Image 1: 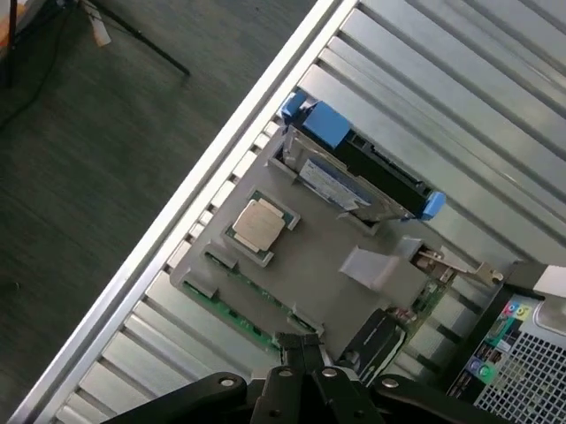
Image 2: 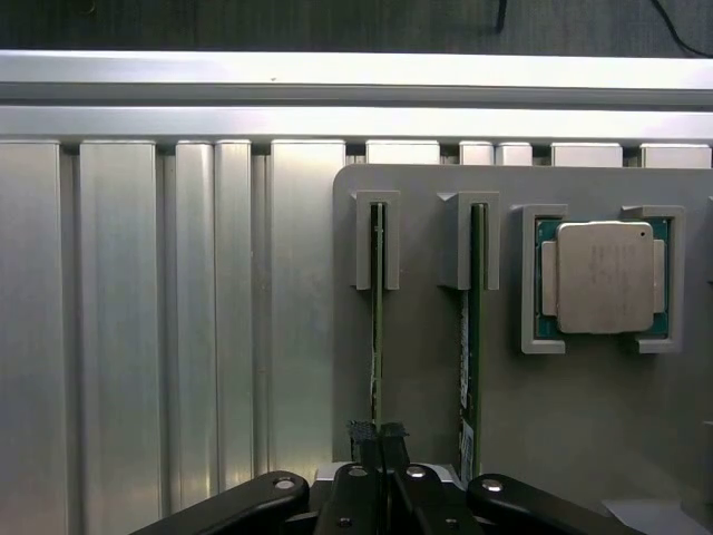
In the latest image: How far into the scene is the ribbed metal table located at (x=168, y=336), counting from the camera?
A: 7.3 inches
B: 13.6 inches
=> A
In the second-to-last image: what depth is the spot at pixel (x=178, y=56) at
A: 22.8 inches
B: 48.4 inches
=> B
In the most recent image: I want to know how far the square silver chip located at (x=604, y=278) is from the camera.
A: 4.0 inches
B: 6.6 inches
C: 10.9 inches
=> B
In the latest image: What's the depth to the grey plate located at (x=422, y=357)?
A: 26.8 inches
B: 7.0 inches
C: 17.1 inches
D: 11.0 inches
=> B
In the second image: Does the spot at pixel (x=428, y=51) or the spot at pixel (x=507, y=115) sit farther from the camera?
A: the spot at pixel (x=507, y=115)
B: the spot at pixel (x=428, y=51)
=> B
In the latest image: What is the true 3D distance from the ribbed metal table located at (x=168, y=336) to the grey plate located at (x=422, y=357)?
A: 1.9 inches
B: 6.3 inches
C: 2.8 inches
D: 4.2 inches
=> D
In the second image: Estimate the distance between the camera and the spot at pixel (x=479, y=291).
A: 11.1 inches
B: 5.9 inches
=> B
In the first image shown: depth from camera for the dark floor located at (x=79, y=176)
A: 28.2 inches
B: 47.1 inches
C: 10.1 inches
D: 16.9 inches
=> B
